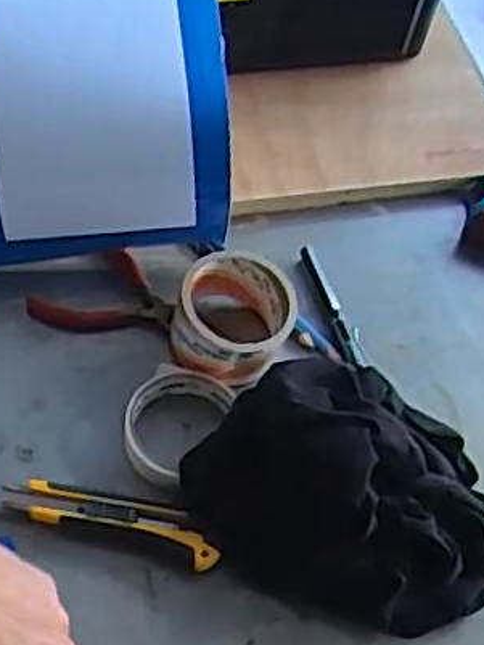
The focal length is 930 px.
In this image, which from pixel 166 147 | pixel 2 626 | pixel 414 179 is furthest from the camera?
pixel 414 179

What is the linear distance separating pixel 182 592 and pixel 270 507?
83 millimetres

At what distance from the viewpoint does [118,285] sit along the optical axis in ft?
2.421

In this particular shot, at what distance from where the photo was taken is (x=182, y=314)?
0.676 meters

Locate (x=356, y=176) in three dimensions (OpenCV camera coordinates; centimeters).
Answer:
(9.6, -12.3, 82.5)

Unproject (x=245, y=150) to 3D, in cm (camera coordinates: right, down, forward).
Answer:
(0.2, -14.5, 82.0)

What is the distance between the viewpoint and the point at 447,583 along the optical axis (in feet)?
1.949

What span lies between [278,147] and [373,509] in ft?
1.206

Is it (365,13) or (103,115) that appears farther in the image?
(365,13)

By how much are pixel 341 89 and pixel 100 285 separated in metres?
0.308

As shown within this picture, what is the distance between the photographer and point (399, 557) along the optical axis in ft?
1.909

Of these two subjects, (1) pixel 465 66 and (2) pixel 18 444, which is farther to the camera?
(1) pixel 465 66

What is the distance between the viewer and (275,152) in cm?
82.3

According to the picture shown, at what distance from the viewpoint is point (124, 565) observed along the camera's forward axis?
0.606m

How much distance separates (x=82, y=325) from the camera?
71.6cm

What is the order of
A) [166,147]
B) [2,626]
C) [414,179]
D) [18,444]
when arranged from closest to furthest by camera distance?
[2,626], [18,444], [166,147], [414,179]

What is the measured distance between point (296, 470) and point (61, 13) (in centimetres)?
44.6

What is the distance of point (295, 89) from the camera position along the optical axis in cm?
87.2

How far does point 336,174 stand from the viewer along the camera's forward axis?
819 millimetres

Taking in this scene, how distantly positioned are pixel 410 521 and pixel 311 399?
0.333 feet

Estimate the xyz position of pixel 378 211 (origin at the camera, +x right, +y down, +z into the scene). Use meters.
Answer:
(0.115, -0.092, 0.817)

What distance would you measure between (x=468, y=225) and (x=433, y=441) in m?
0.232

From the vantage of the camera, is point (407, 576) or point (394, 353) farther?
point (394, 353)
